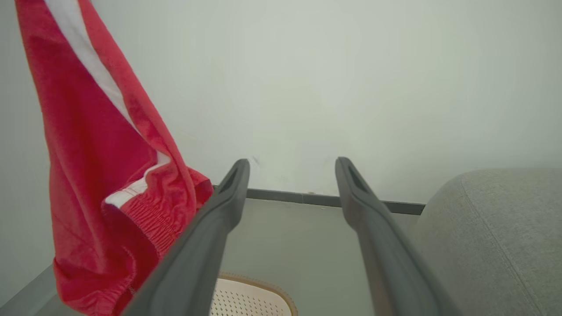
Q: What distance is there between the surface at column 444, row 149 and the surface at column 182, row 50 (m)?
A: Approx. 0.84 m.
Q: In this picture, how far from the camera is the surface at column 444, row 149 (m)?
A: Approx. 0.62 m.
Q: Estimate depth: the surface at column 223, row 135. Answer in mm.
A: Approx. 798 mm.
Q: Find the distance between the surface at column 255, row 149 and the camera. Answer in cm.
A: Approx. 79 cm.
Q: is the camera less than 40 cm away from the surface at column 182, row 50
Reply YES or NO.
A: NO.
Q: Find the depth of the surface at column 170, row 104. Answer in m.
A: Approx. 0.79 m.
